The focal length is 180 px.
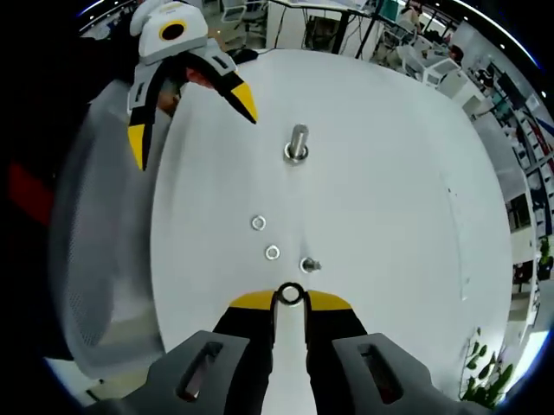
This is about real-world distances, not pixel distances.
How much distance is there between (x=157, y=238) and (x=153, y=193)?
0.081 m

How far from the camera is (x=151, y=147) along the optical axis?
0.251 m

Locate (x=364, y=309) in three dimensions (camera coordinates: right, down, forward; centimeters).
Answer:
(11.5, 13.8, 21.6)

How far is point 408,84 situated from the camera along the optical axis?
1.358 ft

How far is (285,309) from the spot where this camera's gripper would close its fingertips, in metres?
0.106

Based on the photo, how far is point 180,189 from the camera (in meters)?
0.245

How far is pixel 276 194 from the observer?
0.833 ft

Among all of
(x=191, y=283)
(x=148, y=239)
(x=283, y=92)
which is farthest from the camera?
(x=283, y=92)

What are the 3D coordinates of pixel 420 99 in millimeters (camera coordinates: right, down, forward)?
(449, -367, 392)

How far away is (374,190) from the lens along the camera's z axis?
10.60 inches

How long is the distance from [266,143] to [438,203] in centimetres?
35.7

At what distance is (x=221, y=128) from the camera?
281mm

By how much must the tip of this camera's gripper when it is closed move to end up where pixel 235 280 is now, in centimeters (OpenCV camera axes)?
(-6.6, 2.6, 9.1)

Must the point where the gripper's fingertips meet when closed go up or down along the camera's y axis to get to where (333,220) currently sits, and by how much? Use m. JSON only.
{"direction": "up", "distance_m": 0.049}

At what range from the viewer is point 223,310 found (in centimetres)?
20.4

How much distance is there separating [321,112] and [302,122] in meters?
0.051

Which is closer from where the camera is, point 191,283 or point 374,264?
point 191,283

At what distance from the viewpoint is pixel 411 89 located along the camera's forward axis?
0.405 meters

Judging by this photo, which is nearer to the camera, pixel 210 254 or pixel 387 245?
pixel 210 254

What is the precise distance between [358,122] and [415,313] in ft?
1.216

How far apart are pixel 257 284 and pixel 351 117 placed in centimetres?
33.9

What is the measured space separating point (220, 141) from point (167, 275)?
222 millimetres

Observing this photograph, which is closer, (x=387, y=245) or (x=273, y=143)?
(x=387, y=245)

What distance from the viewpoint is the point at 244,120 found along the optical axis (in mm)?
289

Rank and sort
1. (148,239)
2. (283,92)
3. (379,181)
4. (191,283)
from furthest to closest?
(283,92), (379,181), (148,239), (191,283)

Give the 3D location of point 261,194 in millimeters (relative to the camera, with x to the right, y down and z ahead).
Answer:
(-30, -24, 252)

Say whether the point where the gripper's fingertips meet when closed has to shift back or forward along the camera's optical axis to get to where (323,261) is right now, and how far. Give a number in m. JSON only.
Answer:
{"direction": "forward", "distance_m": 0.107}
